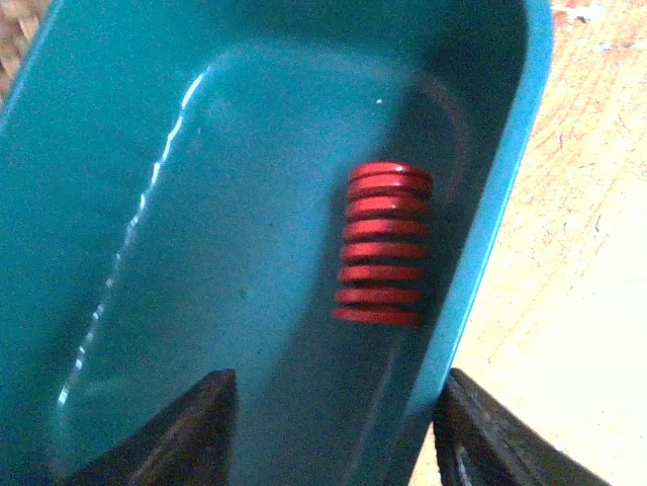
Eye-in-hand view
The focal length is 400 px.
Could you tell me how long the large spring @ (389,192) is in the real world (metres)?
Answer: about 0.052 meters
The large spring @ (389,192) width (metres)?
Answer: about 0.028 meters
What's the z-distance of the large spring @ (389,192) from the camera (metres)?
Answer: about 0.131 meters
